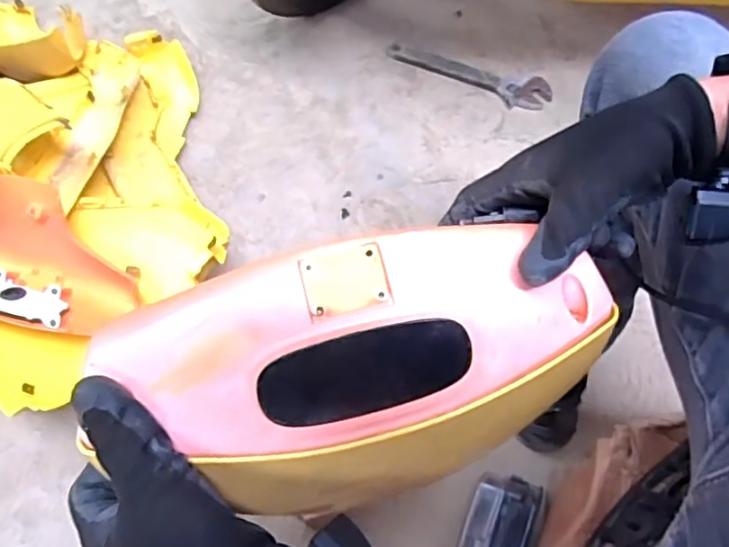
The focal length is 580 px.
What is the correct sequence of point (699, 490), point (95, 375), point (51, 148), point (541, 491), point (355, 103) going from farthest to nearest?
point (355, 103), point (51, 148), point (541, 491), point (699, 490), point (95, 375)

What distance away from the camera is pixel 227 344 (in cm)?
30.9

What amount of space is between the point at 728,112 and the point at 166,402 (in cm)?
34.2

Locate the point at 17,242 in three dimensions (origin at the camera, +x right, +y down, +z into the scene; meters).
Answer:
(-0.447, -0.040, 0.747)

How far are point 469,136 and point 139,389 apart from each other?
80.1 centimetres

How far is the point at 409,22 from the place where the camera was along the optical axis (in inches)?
44.20

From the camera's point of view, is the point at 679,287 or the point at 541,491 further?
the point at 541,491

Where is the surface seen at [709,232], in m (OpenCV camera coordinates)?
(0.206, -0.024, 0.346)

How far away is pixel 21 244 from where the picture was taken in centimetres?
74.8

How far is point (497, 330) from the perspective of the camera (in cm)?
32.9

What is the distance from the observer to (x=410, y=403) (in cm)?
31.9

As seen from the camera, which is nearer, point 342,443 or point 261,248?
point 342,443

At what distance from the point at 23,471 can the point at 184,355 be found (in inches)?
24.97

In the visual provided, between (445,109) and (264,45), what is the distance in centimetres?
36.8

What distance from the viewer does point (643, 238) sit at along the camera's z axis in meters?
0.484

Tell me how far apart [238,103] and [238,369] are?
0.827m

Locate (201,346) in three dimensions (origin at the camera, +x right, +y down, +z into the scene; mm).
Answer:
(-87, 39, 307)

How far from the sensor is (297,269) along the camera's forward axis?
12.70 inches

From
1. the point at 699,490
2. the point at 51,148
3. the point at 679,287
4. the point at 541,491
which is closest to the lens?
the point at 699,490

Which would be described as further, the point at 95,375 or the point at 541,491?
the point at 541,491

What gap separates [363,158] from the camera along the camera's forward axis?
3.219 ft

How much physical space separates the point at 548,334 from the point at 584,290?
0.035m

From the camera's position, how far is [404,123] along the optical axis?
0.999m
